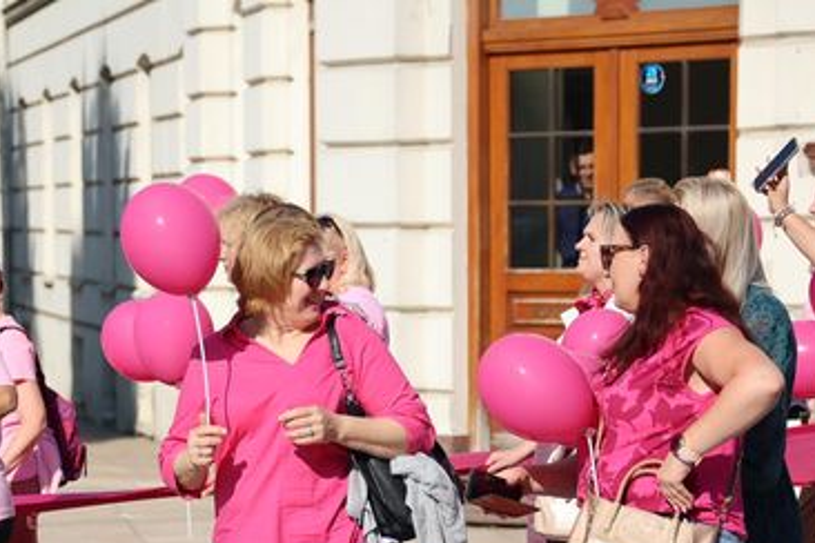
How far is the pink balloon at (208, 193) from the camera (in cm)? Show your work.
Edge pixels: (186, 176), (222, 210)
Actual size: about 14.5 cm
Apparent size = sqrt((222 - 186)^2 + (210 - 176)^2) = 50 px
Focal length: about 2550 px
Distance from the camera = focal length * actual size / apparent size = 2550 * 14.5 / 50 = 739.5 cm
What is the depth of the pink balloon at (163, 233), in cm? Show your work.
Edge pixels: (170, 182), (170, 294)
Actual size: about 28.3 cm
Apparent size = 294 - 182 = 112 px
Distance from the camera = focal length * actual size / apparent size = 2550 * 28.3 / 112 = 644.3 cm
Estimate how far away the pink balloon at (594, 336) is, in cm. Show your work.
Edge pixels: (615, 308), (574, 356)
Actual size: about 17.0 cm
Apparent size = sqrt((615 - 574)^2 + (356 - 308)^2) = 63 px
Distance from the camera = focal length * actual size / apparent size = 2550 * 17.0 / 63 = 688.1 cm
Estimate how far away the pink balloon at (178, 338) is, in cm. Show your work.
Edge pixels: (171, 294), (171, 384)
Actual size: about 23.3 cm
Apparent size = 384 - 294 = 90 px
Distance from the camera = focal length * actual size / apparent size = 2550 * 23.3 / 90 = 660.2 cm
